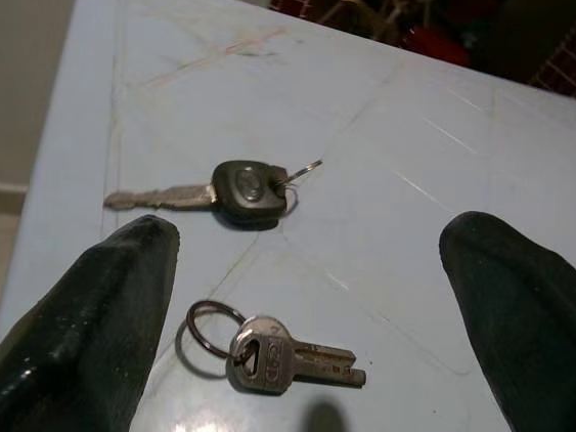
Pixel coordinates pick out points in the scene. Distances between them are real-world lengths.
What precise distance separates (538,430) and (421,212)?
18.1 cm

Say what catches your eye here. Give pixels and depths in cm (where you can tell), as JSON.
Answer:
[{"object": "black-headed key", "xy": [220, 190], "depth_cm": 18.0}, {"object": "ring", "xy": [195, 333]}]

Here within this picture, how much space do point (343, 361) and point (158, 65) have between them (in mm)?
203

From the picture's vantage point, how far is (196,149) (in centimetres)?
20.8

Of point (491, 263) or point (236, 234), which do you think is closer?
point (491, 263)

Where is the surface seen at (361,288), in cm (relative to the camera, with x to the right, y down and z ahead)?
(3.3, 3.2, 18.3)

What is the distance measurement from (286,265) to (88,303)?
0.387 ft

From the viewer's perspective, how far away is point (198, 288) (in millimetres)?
153

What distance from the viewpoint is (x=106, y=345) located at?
64 millimetres

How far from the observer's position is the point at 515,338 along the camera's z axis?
0.239 feet

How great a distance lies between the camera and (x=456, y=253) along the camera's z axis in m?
0.093

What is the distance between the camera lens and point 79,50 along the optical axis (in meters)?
0.232

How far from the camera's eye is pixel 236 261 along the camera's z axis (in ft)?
0.552

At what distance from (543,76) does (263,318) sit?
1.281 metres

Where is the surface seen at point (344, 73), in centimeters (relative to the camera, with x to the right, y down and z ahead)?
(4.8, -12.2, 35.0)

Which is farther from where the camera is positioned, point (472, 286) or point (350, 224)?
point (350, 224)

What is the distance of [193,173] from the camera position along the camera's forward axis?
0.641 ft

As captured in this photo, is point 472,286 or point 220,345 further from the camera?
point 220,345
